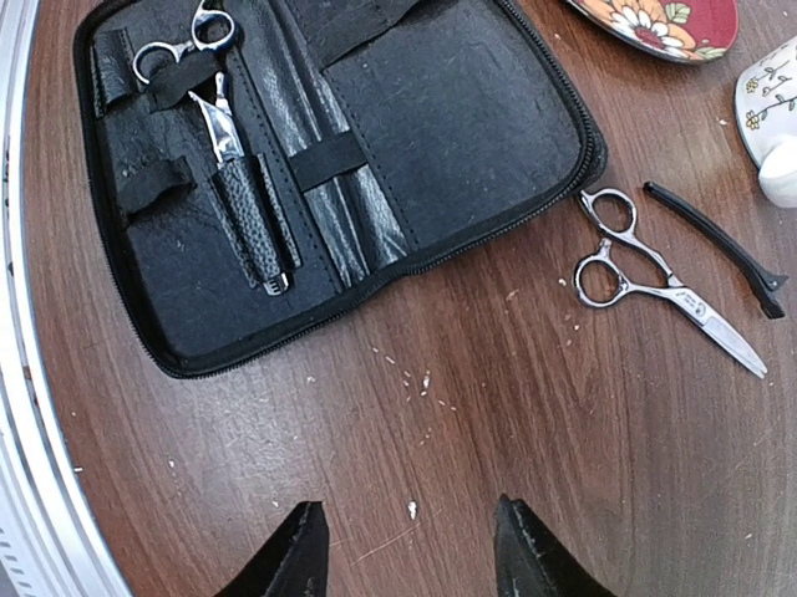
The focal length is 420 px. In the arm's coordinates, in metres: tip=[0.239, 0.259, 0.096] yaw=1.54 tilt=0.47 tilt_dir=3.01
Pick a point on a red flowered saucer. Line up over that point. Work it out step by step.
Red flowered saucer: at (688, 31)
Where the gripper would land: (401, 431)
Error right in the picture ≈ 0.174 m
Error up in the picture ≈ 0.211 m
Picture right, in the arm's axes = (cos(yaw), sin(yaw)) = (cos(1.54), sin(1.54)) = (0.031, 1.000)
Picture up, in the arm's axes = (-sin(yaw), cos(yaw)) = (-1.000, 0.031)
Move = error right × picture right + error up × picture up = 0.174 × (0.031, 1.000) + 0.211 × (-1.000, 0.031) = (-0.206, 0.181) m
New position = tip + move = (0.239, 0.259) + (-0.206, 0.181) = (0.033, 0.440) m
Distance to move = √((-0.206)² + 0.181²) = 0.274 m
Lined up before moving (within 0.02 m)? 0.274 ≥ 0.02, so no
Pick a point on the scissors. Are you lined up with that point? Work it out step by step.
Scissors: at (676, 292)
Where the gripper would land: (401, 431)
Error right in the picture ≈ 0.135 m
Error up in the picture ≈ 0.057 m
Picture right, in the arm's axes = (cos(yaw), sin(yaw)) = (cos(1.54), sin(1.54)) = (0.031, 1.000)
Picture up, in the arm's axes = (-sin(yaw), cos(yaw)) = (-1.000, 0.031)
Move = error right × picture right + error up × picture up = 0.135 × (0.031, 1.000) + 0.057 × (-1.000, 0.031) = (-0.053, 0.137) m
New position = tip + move = (0.239, 0.259) + (-0.053, 0.137) = (0.186, 0.396) m
Distance to move = √((-0.053)² + 0.137²) = 0.147 m
Lined up (within 0.02 m)? 0.147 ≥ 0.02, so no
